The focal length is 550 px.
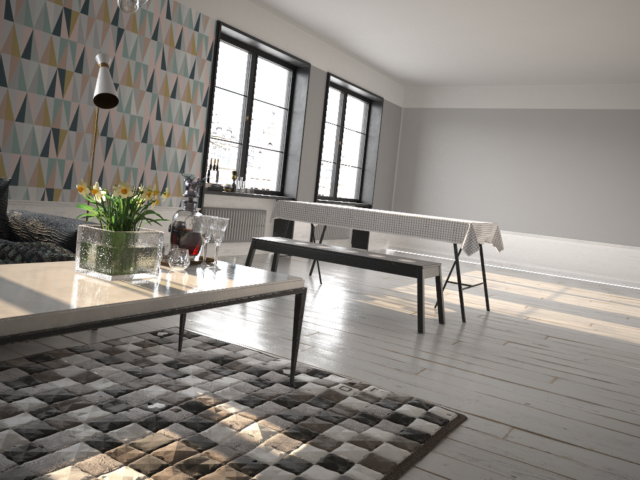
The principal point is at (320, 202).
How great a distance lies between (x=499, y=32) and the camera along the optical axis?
257 inches

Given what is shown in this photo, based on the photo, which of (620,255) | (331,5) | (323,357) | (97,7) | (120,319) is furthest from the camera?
(620,255)

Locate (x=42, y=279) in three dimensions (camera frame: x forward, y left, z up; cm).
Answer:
(183, 92, -25)

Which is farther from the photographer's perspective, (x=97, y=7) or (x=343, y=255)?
(x=97, y=7)

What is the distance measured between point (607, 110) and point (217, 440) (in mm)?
8361

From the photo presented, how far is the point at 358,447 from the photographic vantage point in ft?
6.28

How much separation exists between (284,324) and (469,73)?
6.26 meters

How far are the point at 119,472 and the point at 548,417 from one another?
1.83 metres

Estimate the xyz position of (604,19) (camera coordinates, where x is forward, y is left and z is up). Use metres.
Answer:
(5.76, -2.97, 1.90)

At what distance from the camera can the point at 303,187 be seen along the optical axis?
25.2 feet

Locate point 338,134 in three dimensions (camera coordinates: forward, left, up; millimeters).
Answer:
(8758, -292, 1069)

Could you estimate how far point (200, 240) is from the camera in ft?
8.47

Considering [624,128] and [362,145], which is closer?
[624,128]

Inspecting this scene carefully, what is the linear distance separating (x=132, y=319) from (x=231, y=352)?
1315mm

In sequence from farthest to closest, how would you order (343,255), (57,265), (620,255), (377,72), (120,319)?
(377,72) > (620,255) > (343,255) > (57,265) > (120,319)

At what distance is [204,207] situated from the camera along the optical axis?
20.9 feet

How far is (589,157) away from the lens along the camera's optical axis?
852 cm

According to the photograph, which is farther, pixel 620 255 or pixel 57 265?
pixel 620 255

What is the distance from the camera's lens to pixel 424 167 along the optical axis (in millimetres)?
9931

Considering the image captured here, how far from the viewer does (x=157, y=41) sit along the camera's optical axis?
5.30 meters

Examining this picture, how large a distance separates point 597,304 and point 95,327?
19.2 feet

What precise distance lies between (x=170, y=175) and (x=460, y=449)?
427 centimetres

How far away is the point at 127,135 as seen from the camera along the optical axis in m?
5.12
